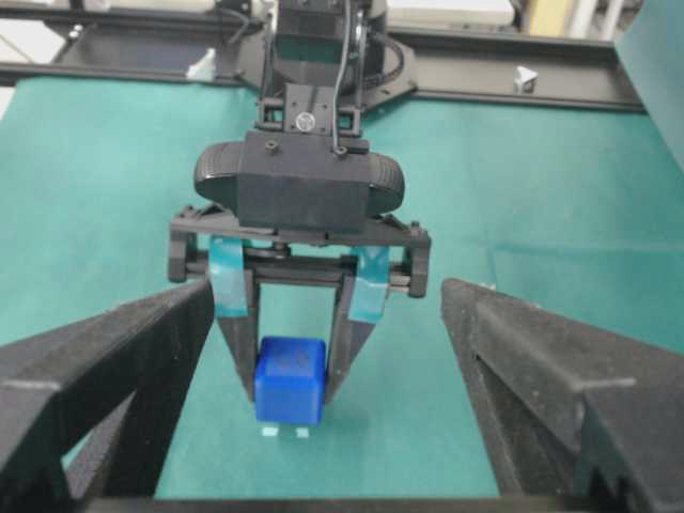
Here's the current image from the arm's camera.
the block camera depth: 14 in
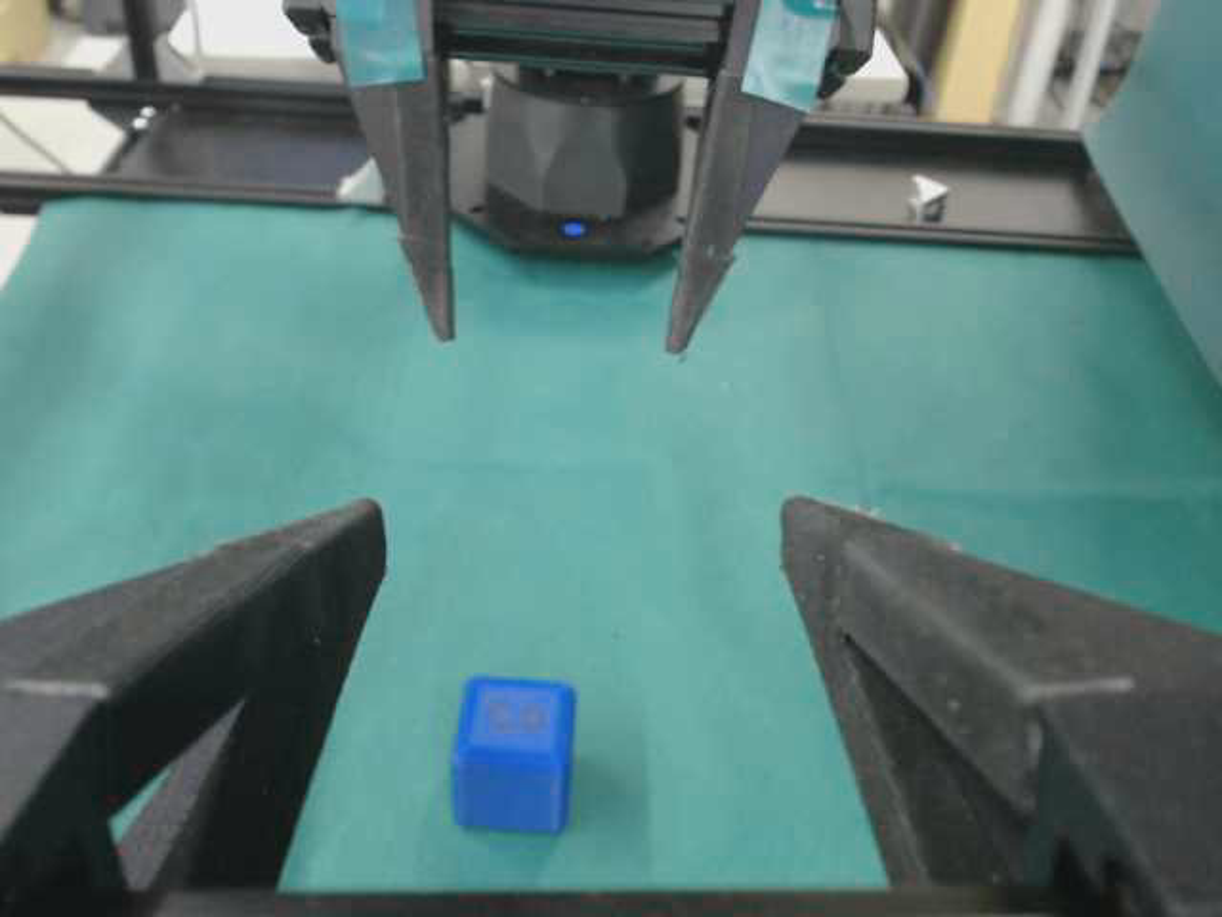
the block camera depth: 16 in
